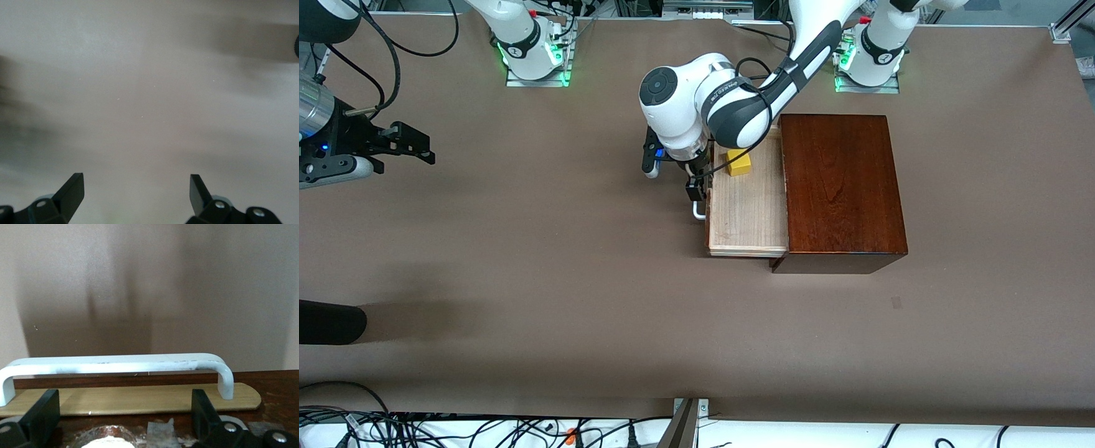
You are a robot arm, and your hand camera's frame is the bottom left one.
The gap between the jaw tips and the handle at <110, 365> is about 2.9 cm.
